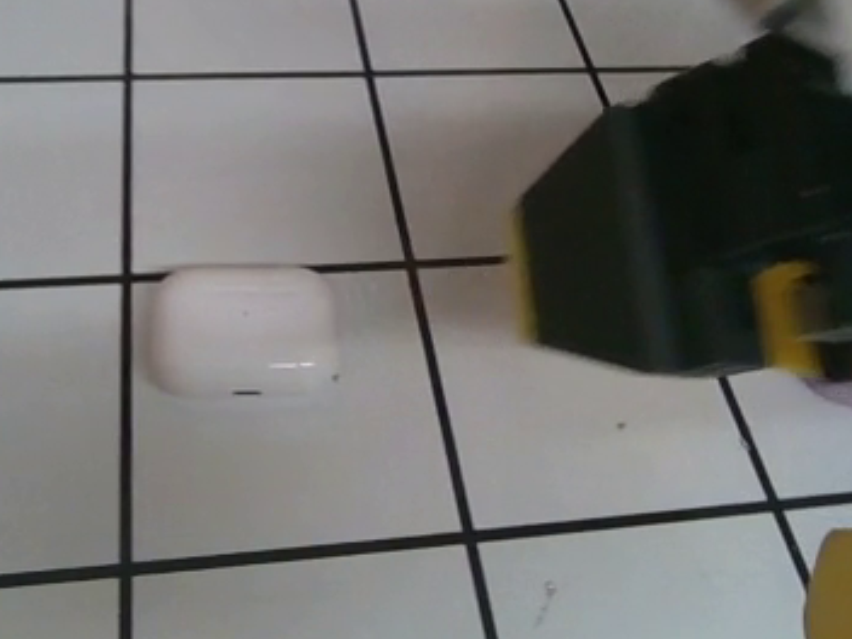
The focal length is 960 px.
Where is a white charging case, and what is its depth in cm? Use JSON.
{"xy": [231, 330], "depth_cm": 30.4}
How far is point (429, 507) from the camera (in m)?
0.288
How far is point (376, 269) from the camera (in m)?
0.341
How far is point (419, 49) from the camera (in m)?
0.418
